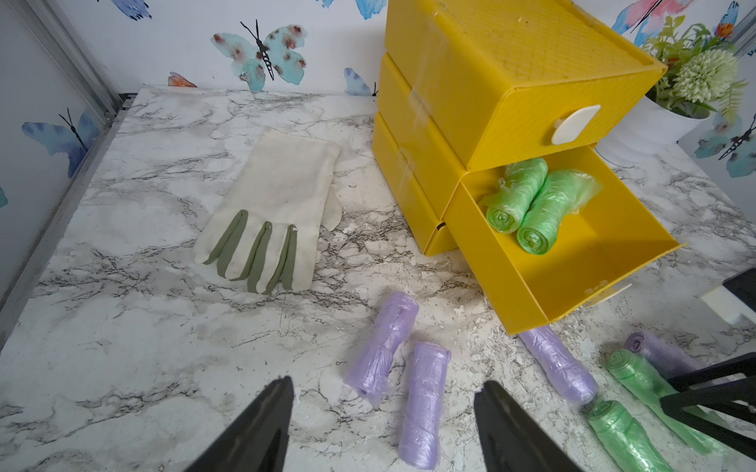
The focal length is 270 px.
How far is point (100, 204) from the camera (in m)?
0.344
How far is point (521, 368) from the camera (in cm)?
31.1
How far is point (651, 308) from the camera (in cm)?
37.4
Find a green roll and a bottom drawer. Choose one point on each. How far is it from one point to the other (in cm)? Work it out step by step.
Green roll: at (571, 187), depth ≈ 29.7 cm
Bottom drawer: at (610, 240), depth ≈ 31.5 cm
Gap across the image ≈ 8.1 cm
Depth gap = 31.5 - 29.7 = 1.8 cm
Straight-line distance = √(gap across the image² + depth gap²) = √(8.1² + 1.8²) = 8.3 cm
